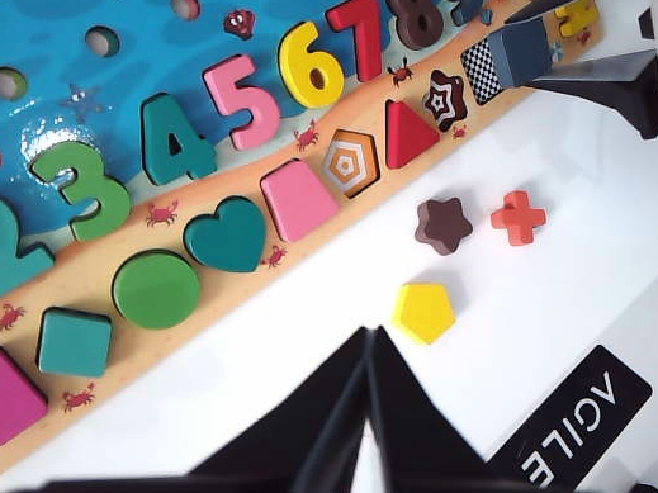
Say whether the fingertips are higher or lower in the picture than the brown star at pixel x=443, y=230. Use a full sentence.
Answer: In the picture, the fingertips appear lower than the brown star at pixel x=443, y=230.
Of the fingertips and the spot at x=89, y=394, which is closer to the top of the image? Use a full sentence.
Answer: The fingertips are nearer the top of the image than the spot at x=89, y=394.
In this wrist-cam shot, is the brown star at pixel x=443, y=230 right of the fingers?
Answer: Yes
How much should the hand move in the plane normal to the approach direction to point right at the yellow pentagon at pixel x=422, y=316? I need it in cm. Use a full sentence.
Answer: Aligning the claw with the yellow pentagon at pixel x=422, y=316 in the gripper's own frame takes 1.1 cm right and 9.1 cm down.
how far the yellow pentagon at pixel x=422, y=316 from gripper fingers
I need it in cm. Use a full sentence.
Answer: The Euclidean distance from the gripper fingertips to the yellow pentagon at pixel x=422, y=316 is 18.1 cm.
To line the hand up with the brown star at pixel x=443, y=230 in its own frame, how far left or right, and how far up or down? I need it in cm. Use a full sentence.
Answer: In the gripper frame, pointing the fingers straight at the brown star at pixel x=443, y=230 calls for a shift of 2.2 cm right and 5.5 cm down.
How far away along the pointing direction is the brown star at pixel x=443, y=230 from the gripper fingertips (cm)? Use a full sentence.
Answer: The approach depth from the fingertips to the brown star at pixel x=443, y=230 is about 19.1 cm.
